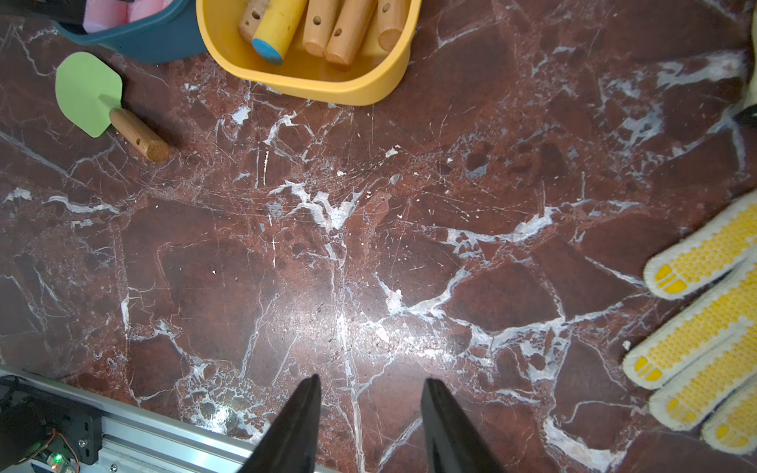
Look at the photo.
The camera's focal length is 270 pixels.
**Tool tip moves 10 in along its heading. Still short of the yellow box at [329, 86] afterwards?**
no

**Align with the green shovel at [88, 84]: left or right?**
Left.

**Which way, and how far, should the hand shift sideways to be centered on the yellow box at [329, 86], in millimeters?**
Best guess: 29 mm to the left.

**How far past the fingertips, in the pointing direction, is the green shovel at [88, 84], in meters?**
0.277 m.

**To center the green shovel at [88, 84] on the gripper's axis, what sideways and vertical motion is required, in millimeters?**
Go 323 mm to the left and 99 mm up.

